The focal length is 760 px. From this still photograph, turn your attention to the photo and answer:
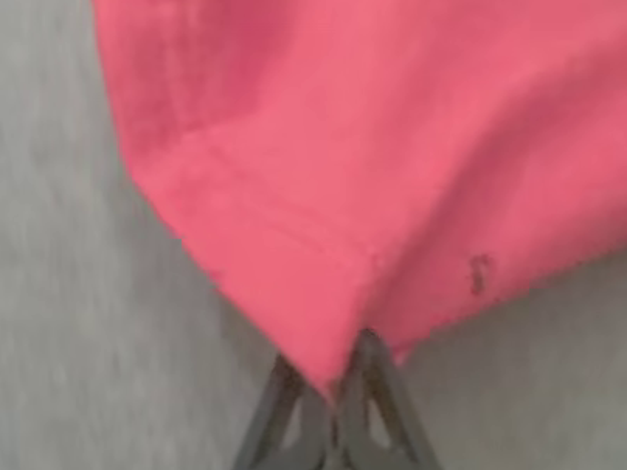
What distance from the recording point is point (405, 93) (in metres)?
0.144

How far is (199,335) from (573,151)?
0.077 m

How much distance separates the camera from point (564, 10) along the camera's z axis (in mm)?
168

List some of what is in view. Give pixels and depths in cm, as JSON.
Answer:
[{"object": "jersey", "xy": [519, 34], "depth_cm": 16.1}]

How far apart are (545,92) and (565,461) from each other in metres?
0.069

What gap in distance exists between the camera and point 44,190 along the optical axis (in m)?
0.153

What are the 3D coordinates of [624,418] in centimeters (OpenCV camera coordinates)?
(5.6, 3.3, 13.7)

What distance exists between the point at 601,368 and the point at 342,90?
72mm

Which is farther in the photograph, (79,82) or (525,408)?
(79,82)

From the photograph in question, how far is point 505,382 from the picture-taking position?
5.44 inches

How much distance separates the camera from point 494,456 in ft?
0.432

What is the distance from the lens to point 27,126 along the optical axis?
161mm

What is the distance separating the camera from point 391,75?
14.6 cm

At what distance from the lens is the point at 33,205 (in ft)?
0.494

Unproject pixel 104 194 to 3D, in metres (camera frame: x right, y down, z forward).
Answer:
(-0.042, -0.008, 0.153)

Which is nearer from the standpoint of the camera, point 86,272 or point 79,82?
point 86,272
